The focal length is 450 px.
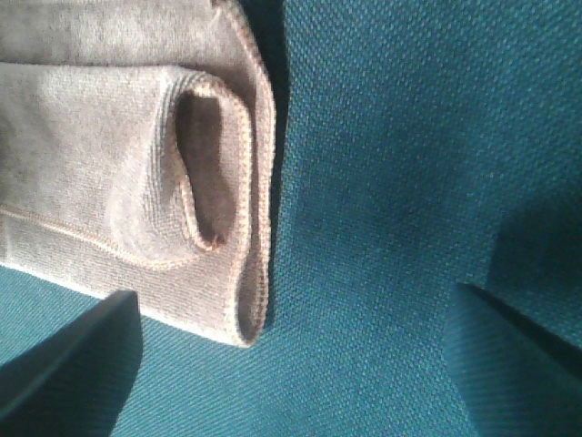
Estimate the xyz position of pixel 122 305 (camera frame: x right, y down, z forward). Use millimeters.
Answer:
(-39, 24, 106)

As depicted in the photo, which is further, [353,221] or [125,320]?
[353,221]

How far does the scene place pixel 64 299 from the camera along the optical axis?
0.243m

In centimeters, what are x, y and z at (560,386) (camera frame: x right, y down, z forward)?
(4.4, 3.0, 7.5)

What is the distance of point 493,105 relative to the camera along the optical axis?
0.426 feet

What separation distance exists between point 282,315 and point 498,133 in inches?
4.07

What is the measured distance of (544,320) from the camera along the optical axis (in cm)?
13.6

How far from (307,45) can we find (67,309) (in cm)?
19.0

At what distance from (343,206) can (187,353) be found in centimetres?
11.0

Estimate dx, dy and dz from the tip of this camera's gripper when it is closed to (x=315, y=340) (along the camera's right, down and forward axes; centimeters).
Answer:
(0.9, 2.2, 5.7)

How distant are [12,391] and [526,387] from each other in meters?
0.089

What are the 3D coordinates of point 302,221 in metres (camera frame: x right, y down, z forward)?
(0.004, 0.007, 0.168)

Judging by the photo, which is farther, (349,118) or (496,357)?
(349,118)

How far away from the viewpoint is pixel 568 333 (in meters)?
0.134

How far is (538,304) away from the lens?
136 millimetres

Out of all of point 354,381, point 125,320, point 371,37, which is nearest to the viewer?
point 125,320

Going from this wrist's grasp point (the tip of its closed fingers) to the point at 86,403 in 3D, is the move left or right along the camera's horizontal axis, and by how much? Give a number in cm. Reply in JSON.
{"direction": "left", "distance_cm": 4.1}

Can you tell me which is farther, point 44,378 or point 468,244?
point 468,244

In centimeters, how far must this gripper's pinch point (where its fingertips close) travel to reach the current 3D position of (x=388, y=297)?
5.1

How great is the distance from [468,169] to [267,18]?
82 mm

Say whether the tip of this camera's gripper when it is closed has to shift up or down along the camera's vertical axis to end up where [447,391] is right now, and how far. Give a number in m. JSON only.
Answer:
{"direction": "down", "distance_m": 0.033}

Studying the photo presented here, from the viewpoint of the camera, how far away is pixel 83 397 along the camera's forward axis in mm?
90

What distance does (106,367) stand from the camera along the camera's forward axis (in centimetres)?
9.9

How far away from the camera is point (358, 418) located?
0.582 feet

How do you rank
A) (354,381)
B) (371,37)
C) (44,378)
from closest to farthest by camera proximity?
1. (44,378)
2. (371,37)
3. (354,381)

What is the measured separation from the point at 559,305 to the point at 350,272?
64 mm

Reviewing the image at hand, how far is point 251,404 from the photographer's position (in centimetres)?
20.3
